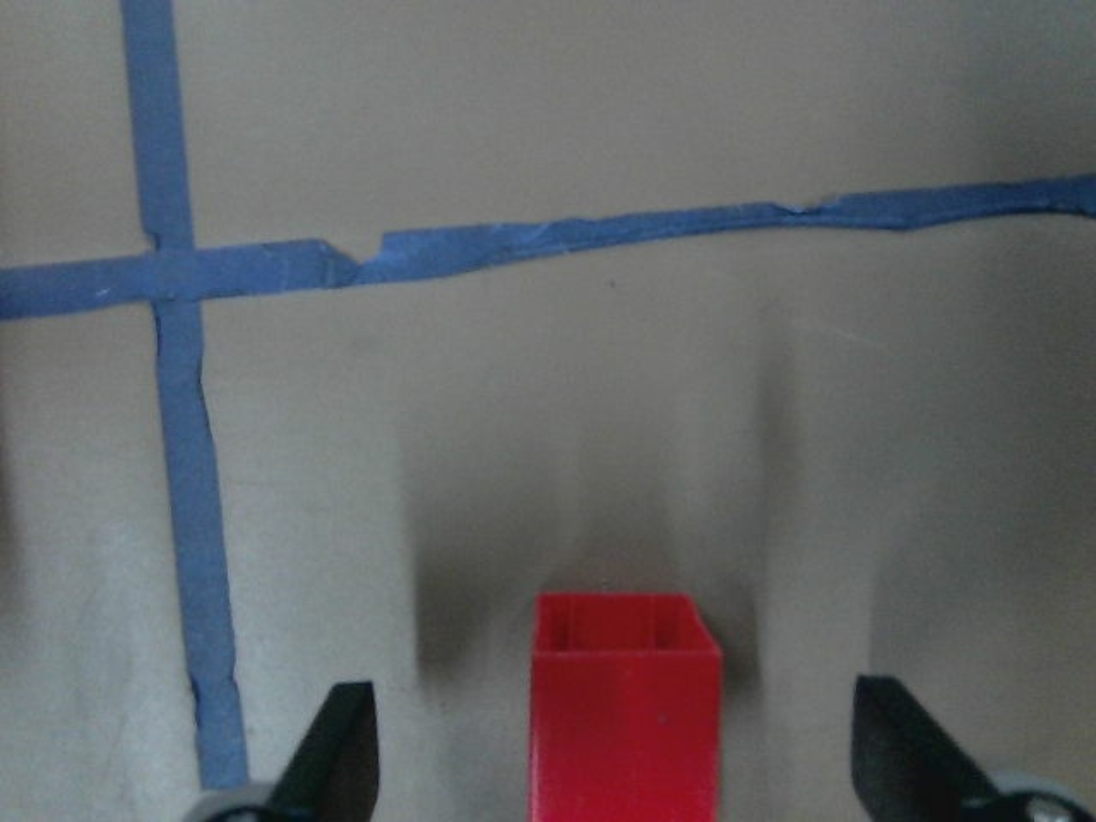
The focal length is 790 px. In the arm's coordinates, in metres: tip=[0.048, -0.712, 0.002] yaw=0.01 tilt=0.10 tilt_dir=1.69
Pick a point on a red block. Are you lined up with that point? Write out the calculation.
Red block: at (625, 702)
Spot straight below the gripper: (611, 703)
Error right in the picture ≈ 0.000 m
Error up in the picture ≈ 0.012 m
Picture right, in the arm's axes = (cos(yaw), sin(yaw)) = (cos(0.01), sin(0.01)) = (1.000, 0.010)
Picture up, in the arm's axes = (-sin(yaw), cos(yaw)) = (-0.010, 1.000)
Move = error right × picture right + error up × picture up = 0.000 × (1.000, 0.010) + 0.012 × (-0.010, 1.000) = (0.000, 0.012) m
New position = tip + move = (0.048, -0.712) + (0.000, 0.012) = (0.048, -0.700) m
Length of the move = √(0.000² + 0.012²) = 0.012 m
Lined up (within 0.02 m)? 0.012 < 0.02, so yes
